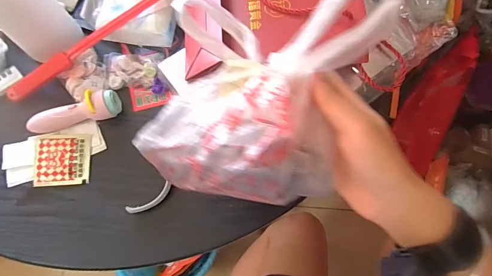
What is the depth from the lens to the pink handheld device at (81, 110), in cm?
42.7
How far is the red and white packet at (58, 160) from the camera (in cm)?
42.4
